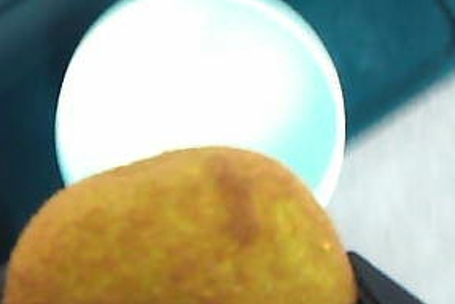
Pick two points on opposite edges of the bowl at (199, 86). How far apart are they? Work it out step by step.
Physical size ≈ 11.8 cm
Edges: (65, 73), (342, 98)
Apparent size = √((342 - 65)² + (98 - 73)²) = 278 px
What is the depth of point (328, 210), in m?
0.36
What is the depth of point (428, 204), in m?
0.36
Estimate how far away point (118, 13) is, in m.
0.30
